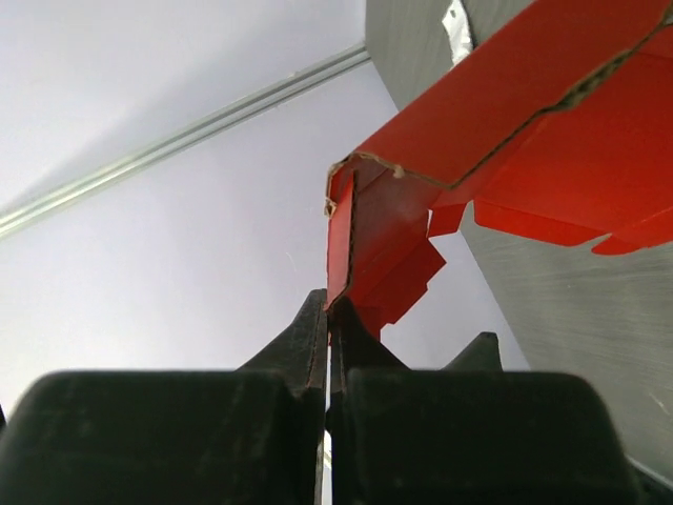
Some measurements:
depth from camera for the point at (x=361, y=73)
(in centimetres) Answer in JSON. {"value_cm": 78.3}
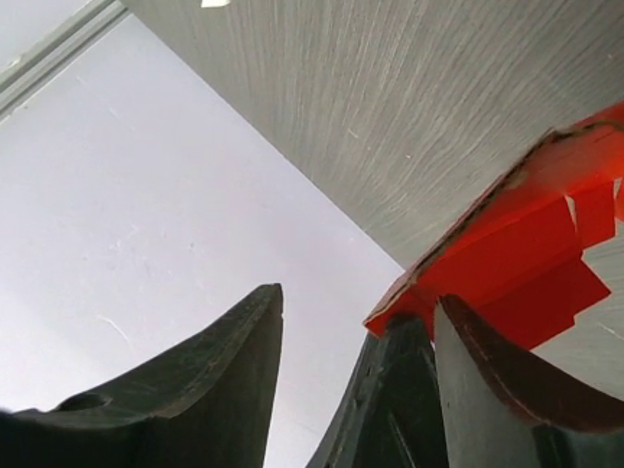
depth from camera for the point at (x=227, y=61)
(in centimetres) Answer in JSON. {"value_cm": 56.8}
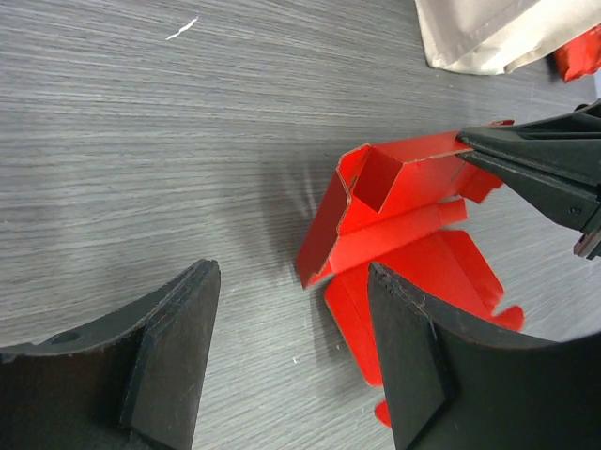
depth from camera for the point at (x=135, y=102)
(in centimetres) Answer in JSON. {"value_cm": 18.5}
